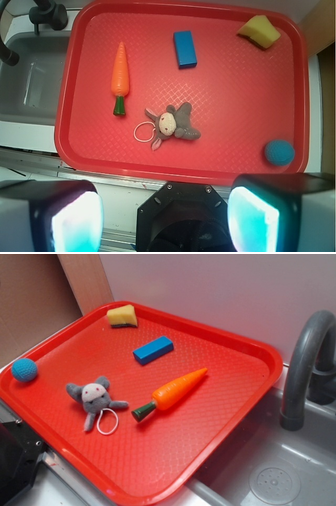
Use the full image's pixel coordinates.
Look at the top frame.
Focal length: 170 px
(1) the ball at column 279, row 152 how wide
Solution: 0.041 meters
